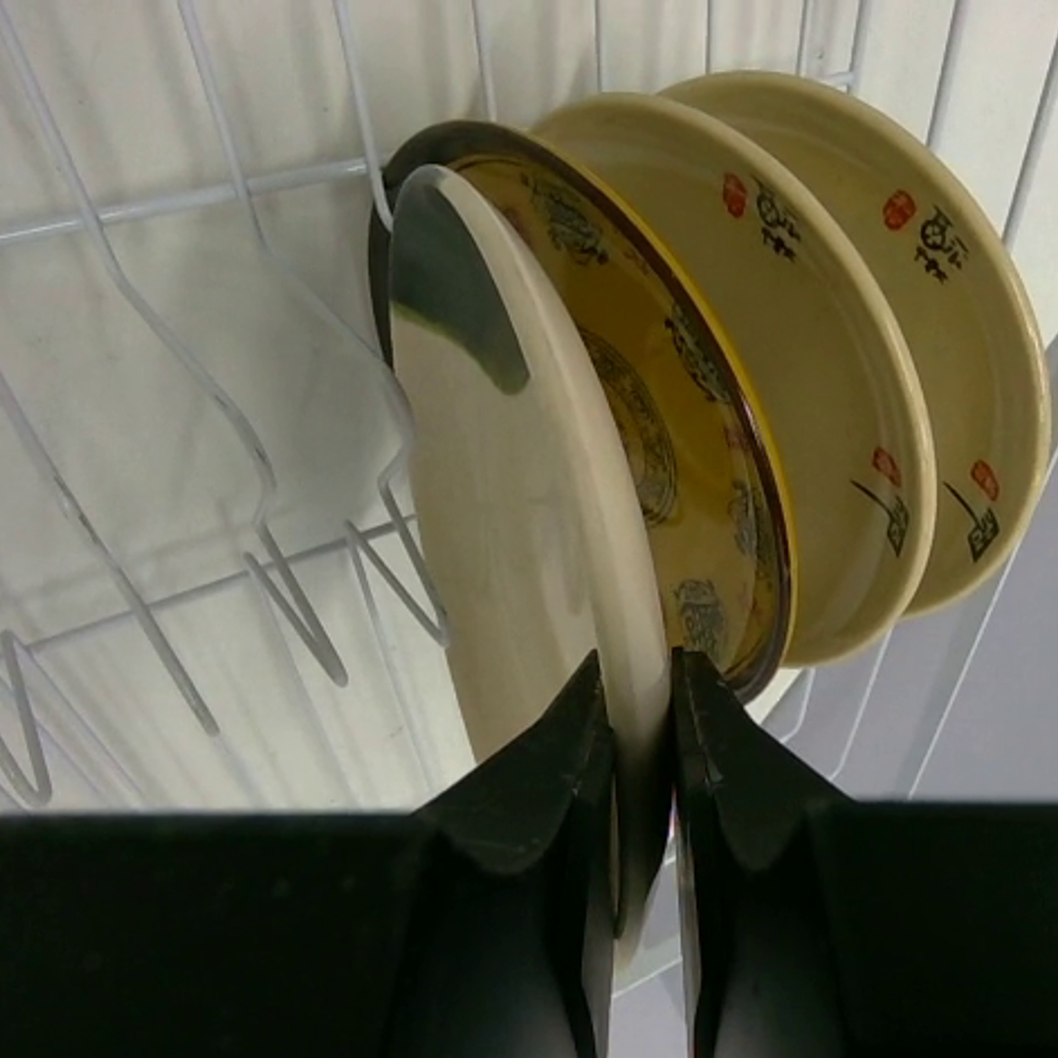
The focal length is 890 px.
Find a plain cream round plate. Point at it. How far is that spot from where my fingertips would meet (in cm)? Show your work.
Where the fingertips would meet: at (646, 659), depth ≈ 14.9 cm
Plain cream round plate: at (800, 304), depth ≈ 18.3 cm
Forward = object depth - fingertip depth = 18.3 - 14.9 = 3.4 cm
Right of the fingertips ≈ 3.2 cm
Down from the fingertips ≈ -6.9 cm
Total distance = sqrt(forward^2 + right^2 + down^2) = sqrt(3.4^2 + 3.2^2 + (-6.9)^2) = 8.3 cm
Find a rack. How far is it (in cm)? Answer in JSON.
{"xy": [232, 663], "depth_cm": 30.7}
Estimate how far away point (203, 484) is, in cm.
25.6
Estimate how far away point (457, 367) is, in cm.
17.8
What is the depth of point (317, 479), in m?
0.27
